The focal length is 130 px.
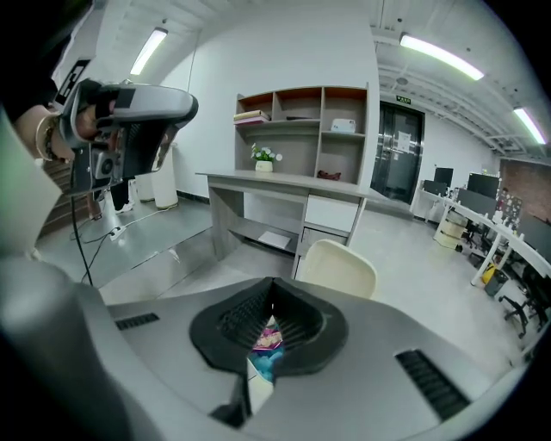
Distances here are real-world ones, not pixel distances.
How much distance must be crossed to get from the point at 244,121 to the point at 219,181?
476 mm

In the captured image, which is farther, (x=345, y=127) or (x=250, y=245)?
(x=250, y=245)

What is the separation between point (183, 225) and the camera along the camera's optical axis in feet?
3.357

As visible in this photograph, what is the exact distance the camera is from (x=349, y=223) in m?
0.499

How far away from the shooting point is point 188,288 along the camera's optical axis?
0.771 metres

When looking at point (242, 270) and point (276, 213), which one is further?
point (276, 213)

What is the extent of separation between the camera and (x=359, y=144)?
671 millimetres

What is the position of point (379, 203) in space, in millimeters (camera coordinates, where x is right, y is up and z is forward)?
(2784, 339, 2895)

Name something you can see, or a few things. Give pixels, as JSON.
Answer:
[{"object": "cream chair", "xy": [337, 269]}]

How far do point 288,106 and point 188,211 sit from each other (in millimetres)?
1414

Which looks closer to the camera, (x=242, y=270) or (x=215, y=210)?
(x=215, y=210)

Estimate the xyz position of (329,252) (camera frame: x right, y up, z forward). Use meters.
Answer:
(0.138, -0.090, 0.303)

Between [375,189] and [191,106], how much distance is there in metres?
4.134

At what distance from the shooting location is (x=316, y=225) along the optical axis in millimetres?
572

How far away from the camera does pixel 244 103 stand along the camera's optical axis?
847 mm

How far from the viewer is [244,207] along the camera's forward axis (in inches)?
49.92

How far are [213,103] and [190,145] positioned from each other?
23.55 inches

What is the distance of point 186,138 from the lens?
4.434 feet
